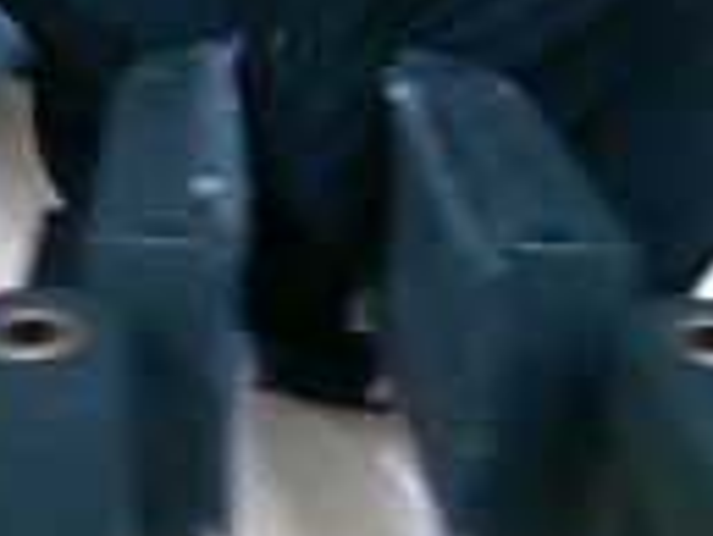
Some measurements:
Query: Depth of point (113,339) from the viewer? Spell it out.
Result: sixty-four millimetres
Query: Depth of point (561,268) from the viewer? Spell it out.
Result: seventy-two millimetres
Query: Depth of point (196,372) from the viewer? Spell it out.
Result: seventy-two millimetres
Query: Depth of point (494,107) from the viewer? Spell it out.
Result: eighty-eight millimetres
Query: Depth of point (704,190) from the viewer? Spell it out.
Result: one hundred twelve millimetres
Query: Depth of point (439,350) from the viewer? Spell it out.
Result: eighty-two millimetres
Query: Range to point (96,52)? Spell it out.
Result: one hundred one millimetres
